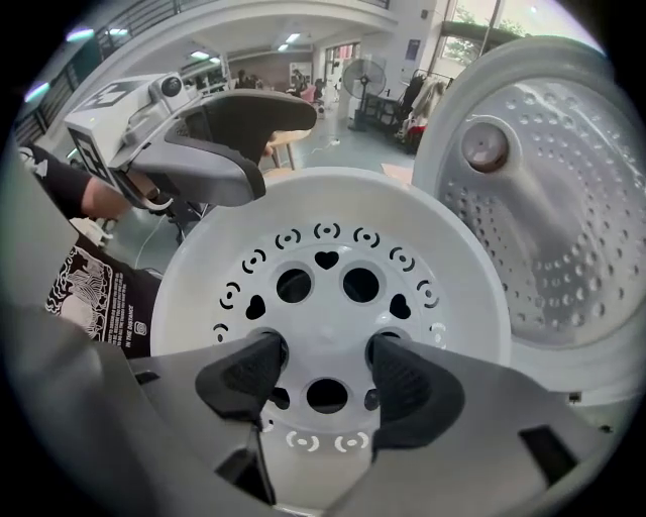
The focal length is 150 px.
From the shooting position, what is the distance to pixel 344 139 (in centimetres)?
267.8

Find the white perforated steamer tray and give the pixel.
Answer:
[324, 217]

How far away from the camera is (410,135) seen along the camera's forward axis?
2.388 metres

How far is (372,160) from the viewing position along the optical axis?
7.652 ft

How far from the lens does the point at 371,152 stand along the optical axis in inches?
96.92

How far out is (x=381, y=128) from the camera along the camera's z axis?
10.220ft
